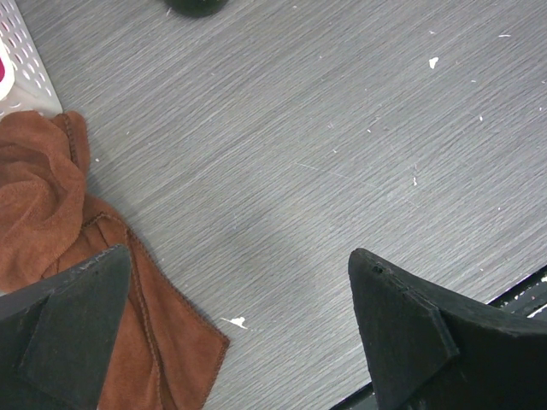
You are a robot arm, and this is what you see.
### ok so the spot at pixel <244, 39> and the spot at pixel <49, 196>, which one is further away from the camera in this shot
spot at pixel <244, 39>

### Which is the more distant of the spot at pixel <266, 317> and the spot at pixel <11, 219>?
spot at pixel <266, 317>

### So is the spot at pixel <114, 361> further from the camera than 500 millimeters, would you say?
no

